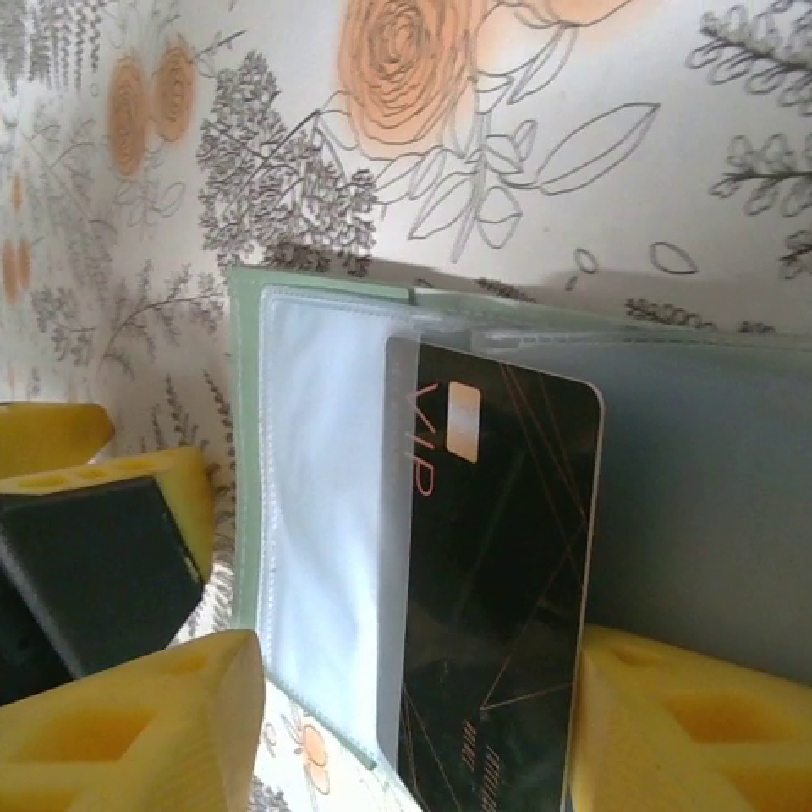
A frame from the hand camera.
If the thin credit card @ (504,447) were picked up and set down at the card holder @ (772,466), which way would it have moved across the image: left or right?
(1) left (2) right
(2)
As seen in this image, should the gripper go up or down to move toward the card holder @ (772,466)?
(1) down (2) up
(2)
